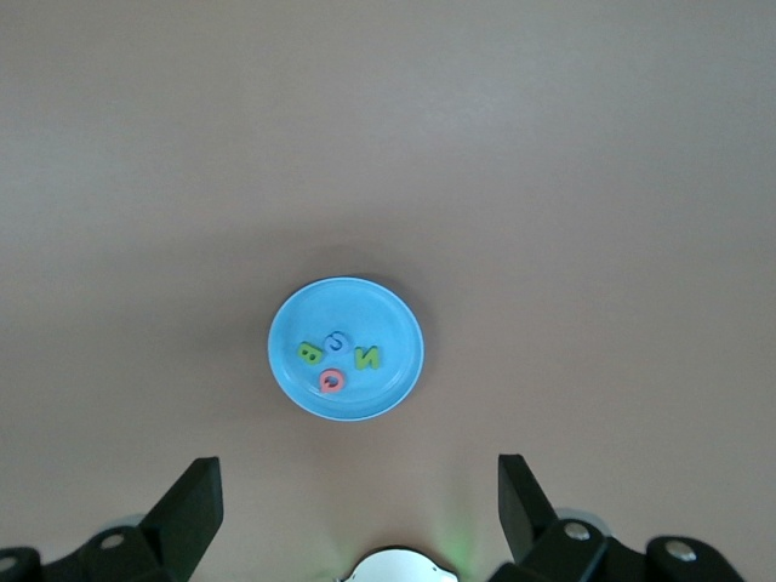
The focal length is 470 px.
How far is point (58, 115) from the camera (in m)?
0.545
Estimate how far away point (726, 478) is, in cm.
67.3
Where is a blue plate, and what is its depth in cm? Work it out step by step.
Position in the image: (346, 340)
Edges: (268, 349), (423, 349)
Size in pixels = 423 - 268 = 155 px
Real size ~ 19.8 cm
Distance from the camera = focal length * real size / size in pixels = 470 * 19.8 / 155 = 60.0 cm
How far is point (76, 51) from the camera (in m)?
0.526
